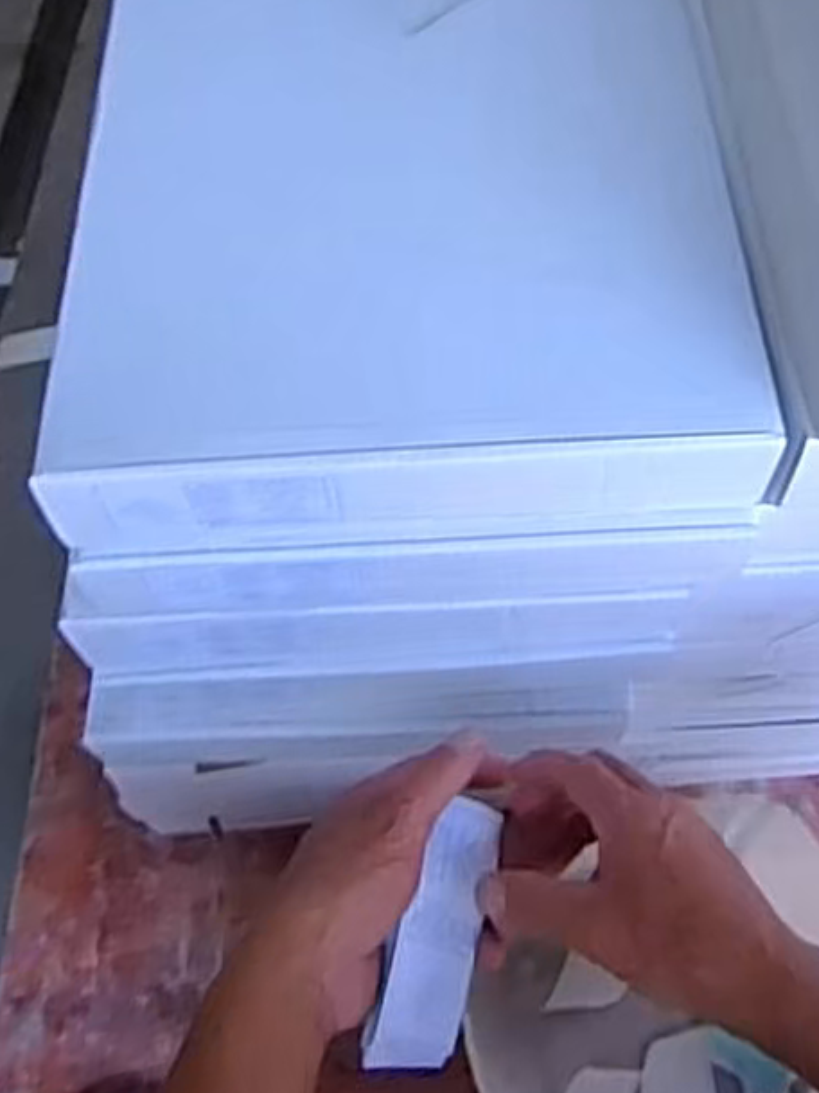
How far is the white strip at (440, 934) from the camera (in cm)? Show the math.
Edges: (476, 797), (401, 1073)
True size ≈ 12.3 cm
Apparent size = √((476 - 401)² + (1073 - 797)²) = 286 px
Focal length ≈ 1170 px
Distance from the camera = focal length × true size / apparent size = 1170 × 12.3 / 286 = 50.3 cm
